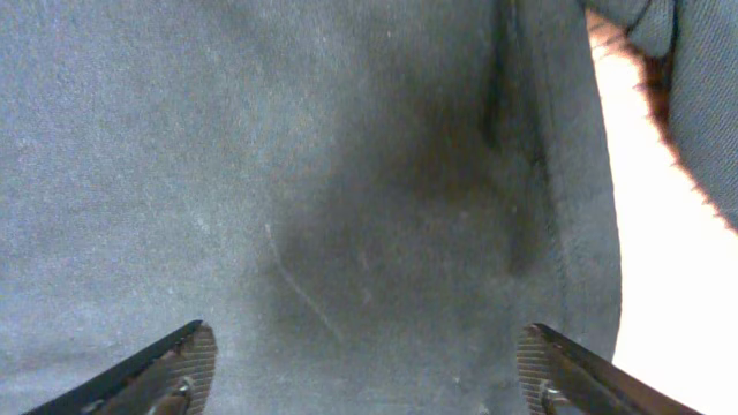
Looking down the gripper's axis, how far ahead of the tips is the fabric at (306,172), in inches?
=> 1.9 in.
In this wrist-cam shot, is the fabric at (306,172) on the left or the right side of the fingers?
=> Left.
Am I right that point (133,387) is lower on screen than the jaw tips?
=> Yes.
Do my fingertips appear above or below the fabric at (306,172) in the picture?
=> Below.
